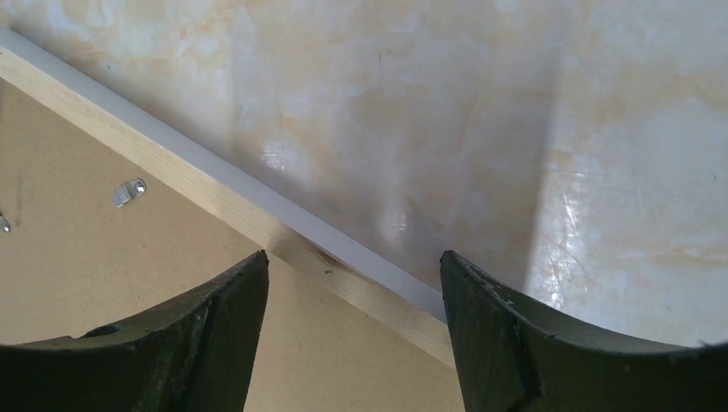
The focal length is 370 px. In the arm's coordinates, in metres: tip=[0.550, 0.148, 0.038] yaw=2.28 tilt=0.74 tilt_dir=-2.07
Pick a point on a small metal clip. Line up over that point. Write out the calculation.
Small metal clip: pixel (132, 189)
Spot straight below the gripper: (354, 259)
Gap right in the image ≈ -0.125 m
Gap up in the image ≈ 0.022 m
Image right, in the arm's axes = (cos(yaw), sin(yaw)) = (cos(2.28), sin(2.28)) = (-0.651, 0.759)
Image up, in the arm's axes = (-sin(yaw), cos(yaw)) = (-0.759, -0.651)
Move = gap right × image right + gap up × image up = -0.125 × (-0.651, 0.759) + 0.022 × (-0.759, -0.651) = (0.065, -0.109) m
New position = tip + move = (0.550, 0.148) + (0.065, -0.109) = (0.615, 0.039) m
Distance to move = √(0.065² + (-0.109)²) = 0.127 m
Lined up already (within 0.02 m)? 0.127 ≥ 0.02, so no
